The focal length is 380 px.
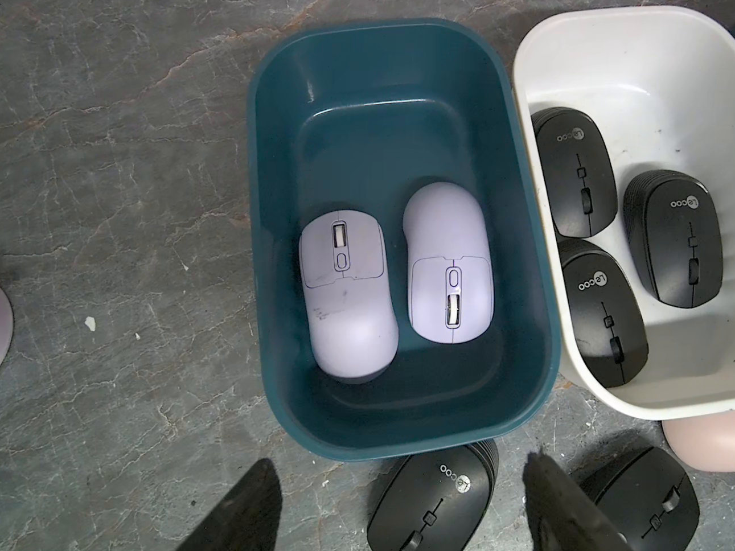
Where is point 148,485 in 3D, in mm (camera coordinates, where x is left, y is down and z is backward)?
(140, 128, -266)

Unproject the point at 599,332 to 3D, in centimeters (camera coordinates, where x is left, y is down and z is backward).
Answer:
(-15.4, 3.5, -23.9)

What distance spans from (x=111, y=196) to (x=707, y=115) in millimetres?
447

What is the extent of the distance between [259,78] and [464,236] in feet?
0.52

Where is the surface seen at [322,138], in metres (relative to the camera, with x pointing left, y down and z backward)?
(0.033, -0.100, -0.300)

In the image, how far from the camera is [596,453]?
9.92 inches

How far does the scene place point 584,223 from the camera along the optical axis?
0.26 meters

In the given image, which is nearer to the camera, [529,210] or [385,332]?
[529,210]

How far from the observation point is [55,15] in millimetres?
339

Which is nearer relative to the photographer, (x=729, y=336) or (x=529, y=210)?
(x=529, y=210)

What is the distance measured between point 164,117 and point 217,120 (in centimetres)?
4.1

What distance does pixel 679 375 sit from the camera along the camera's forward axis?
0.25 m

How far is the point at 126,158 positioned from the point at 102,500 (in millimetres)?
225

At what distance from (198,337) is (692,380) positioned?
33.9 cm

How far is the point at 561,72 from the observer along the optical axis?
0.28 metres

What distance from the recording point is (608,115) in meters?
0.29

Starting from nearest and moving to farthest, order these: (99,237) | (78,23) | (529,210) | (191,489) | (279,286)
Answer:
(529,210) → (279,286) → (191,489) → (99,237) → (78,23)

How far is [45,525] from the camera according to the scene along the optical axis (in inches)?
10.46

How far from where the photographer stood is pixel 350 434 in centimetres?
22.5

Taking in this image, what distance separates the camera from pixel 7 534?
0.27 meters

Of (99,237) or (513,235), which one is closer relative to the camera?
(513,235)

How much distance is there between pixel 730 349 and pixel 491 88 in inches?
9.35

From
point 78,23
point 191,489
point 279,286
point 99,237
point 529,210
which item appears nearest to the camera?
point 529,210
